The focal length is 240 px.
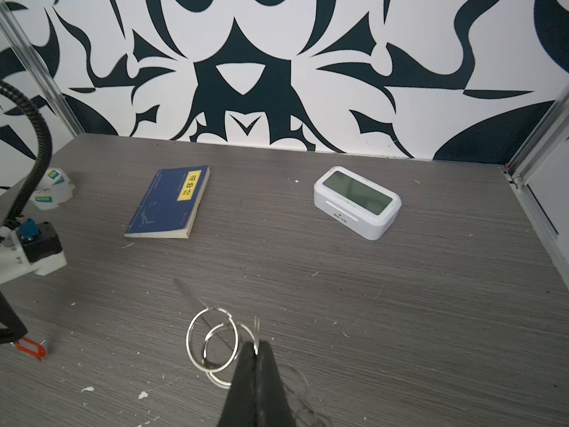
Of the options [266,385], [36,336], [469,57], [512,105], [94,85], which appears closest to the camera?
[266,385]

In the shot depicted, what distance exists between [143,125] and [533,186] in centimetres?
94.2

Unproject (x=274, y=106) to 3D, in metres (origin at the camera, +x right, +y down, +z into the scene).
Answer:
(-0.030, -0.240, 0.581)

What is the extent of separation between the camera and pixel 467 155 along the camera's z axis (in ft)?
1.901

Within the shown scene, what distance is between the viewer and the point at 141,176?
553mm

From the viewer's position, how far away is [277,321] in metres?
0.337

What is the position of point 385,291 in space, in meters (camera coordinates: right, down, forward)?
(0.142, 0.106, 0.368)

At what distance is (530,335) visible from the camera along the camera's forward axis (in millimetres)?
334

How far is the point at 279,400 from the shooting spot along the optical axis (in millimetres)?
65

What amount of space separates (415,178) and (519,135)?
0.685ft

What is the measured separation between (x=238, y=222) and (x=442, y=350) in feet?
1.125

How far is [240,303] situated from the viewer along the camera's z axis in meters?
0.352

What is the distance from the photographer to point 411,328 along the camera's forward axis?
335 mm

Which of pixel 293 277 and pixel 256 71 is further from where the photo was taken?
pixel 256 71

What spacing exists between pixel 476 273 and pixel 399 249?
0.101 meters

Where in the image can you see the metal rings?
(212, 342)

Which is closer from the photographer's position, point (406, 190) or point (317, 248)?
point (317, 248)

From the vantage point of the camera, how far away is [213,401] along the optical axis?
27.5cm
